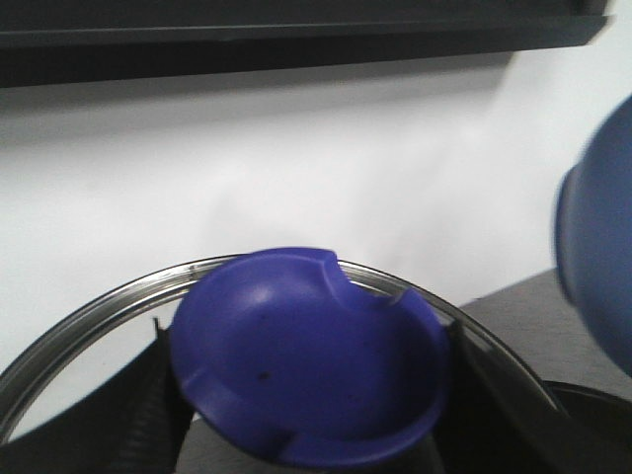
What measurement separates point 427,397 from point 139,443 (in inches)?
2.20

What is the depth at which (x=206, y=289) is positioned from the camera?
0.385ft

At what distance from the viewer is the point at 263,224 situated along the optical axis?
1.249ft

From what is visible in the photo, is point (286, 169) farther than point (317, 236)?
No

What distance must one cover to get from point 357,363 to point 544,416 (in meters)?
0.045

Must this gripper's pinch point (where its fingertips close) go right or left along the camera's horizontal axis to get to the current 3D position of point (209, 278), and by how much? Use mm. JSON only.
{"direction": "left", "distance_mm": 26}

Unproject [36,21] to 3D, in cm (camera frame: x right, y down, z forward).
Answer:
(-11.3, -7.9, 19.8)

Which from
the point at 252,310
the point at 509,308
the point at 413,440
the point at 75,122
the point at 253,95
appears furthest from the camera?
the point at 509,308

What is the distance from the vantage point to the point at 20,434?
1.129 ft

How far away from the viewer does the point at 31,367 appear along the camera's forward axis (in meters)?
0.150

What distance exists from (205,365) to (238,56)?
18.5 centimetres

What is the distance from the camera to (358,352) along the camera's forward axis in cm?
11.5

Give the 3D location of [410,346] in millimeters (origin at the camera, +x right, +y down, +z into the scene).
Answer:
(21, 30, 112)

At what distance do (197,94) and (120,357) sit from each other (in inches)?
7.79

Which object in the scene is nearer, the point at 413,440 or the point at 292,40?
the point at 413,440

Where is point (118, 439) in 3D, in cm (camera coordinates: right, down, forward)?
(-2.8, 3.1, 6.8)

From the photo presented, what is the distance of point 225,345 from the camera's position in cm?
11.1

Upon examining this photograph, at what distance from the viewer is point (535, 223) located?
0.596 metres

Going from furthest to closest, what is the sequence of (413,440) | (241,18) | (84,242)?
(84,242)
(241,18)
(413,440)

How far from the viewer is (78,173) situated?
11.53 inches

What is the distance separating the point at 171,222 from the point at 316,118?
0.132 meters

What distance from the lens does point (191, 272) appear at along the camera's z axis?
19.1cm

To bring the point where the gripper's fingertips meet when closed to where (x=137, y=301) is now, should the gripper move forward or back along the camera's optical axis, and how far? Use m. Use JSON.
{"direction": "forward", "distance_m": 0.062}

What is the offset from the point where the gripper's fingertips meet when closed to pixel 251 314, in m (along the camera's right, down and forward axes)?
(-0.016, -0.009, 0.004)

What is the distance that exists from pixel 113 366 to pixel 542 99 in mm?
465

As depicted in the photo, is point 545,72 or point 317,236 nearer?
point 317,236

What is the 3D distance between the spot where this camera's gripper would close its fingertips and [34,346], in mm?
97
